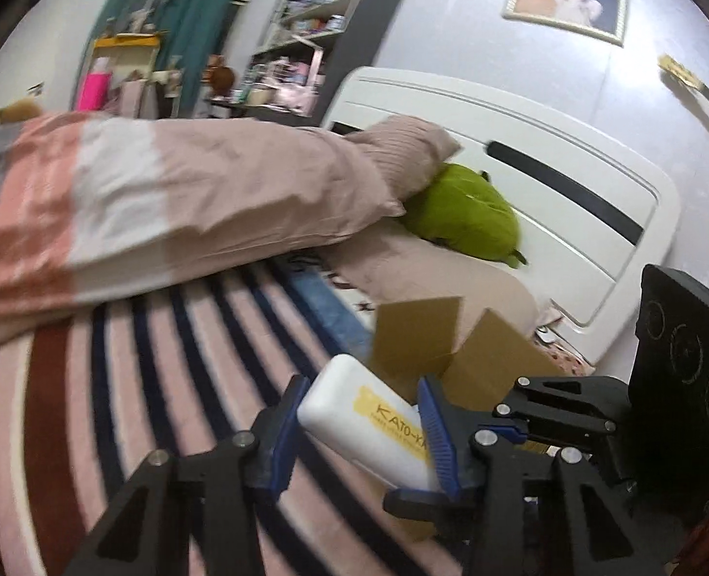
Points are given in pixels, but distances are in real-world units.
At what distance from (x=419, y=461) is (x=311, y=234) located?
0.49 metres

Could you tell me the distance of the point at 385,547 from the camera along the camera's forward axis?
0.20 meters

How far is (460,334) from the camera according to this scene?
18.17 inches

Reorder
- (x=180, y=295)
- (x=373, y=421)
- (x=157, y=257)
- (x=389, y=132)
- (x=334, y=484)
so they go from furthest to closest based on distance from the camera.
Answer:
(x=389, y=132), (x=180, y=295), (x=157, y=257), (x=334, y=484), (x=373, y=421)

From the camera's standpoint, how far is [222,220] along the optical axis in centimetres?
41.5

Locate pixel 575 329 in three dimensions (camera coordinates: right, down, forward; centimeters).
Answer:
(57.4, 9.9, 61.6)

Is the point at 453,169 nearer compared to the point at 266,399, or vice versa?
the point at 266,399

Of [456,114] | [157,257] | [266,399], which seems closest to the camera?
[266,399]

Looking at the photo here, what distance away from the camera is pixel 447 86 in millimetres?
859

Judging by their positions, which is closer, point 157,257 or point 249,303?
point 157,257

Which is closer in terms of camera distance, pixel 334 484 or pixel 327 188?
pixel 334 484

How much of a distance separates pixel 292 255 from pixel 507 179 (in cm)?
63.7

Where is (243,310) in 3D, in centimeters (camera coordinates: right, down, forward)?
(-17.5, 3.4, 44.7)

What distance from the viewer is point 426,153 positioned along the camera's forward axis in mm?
616

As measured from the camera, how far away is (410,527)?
223mm

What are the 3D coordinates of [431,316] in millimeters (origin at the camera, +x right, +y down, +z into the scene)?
(79, 29, 297)

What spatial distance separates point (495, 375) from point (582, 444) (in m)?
0.21

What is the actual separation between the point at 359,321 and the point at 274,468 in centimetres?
44.7

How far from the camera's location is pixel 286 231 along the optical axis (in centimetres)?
50.5

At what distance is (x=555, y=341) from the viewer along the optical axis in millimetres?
622

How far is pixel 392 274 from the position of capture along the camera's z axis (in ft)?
1.87

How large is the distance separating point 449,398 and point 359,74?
1.44 meters

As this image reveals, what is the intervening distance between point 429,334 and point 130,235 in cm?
41.1
